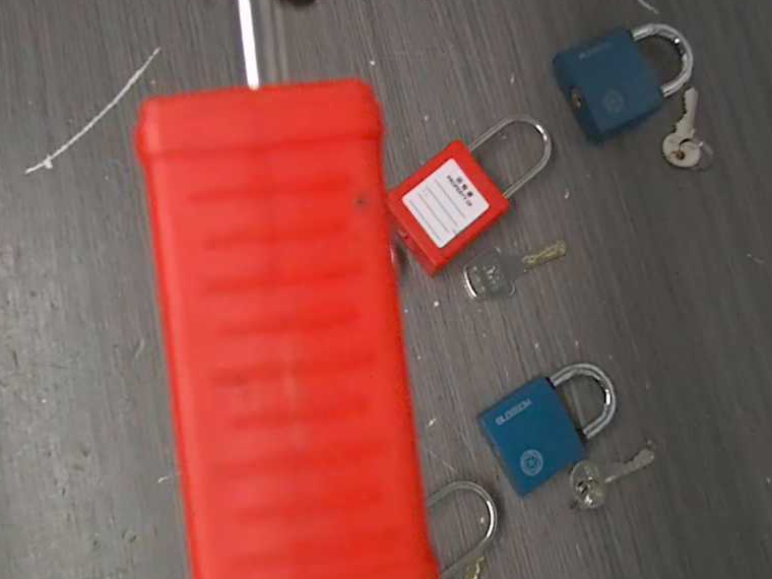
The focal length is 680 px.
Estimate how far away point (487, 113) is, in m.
0.340
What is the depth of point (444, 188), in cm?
30.7
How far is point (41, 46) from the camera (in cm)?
31.5
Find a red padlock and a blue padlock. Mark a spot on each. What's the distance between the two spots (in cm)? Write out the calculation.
Red padlock: at (445, 202), depth ≈ 30.6 cm
Blue padlock: at (539, 443), depth ≈ 29.6 cm
Difference in the image plane ≈ 10.7 cm
Depth difference = 30.6 − 29.6 = 1.0 cm
Total distance = √(difference in the image plane² + depth difference²) = √(10.7² + 1.0²) = 10.7 cm
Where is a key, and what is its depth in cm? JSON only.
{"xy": [492, 274], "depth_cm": 32.2}
